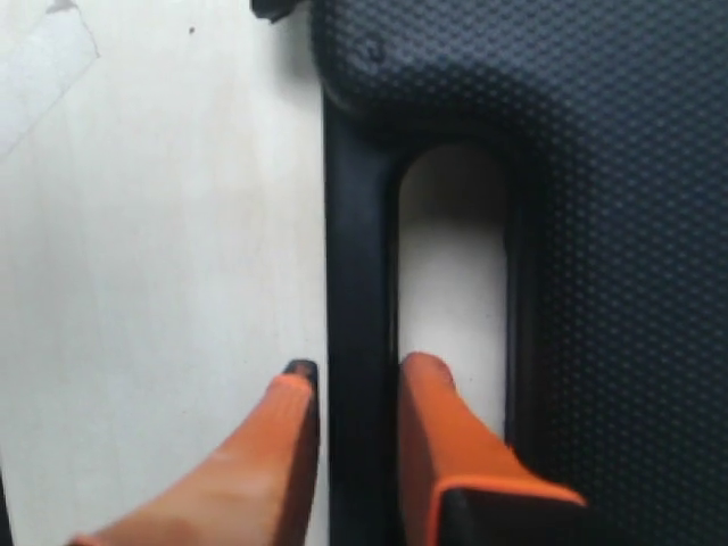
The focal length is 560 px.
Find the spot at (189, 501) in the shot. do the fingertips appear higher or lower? The fingertips are higher in the shot.
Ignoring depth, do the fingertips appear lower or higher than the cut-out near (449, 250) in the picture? The fingertips are lower in the picture.
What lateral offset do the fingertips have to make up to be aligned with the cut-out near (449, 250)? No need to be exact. From here, 2 cm right.
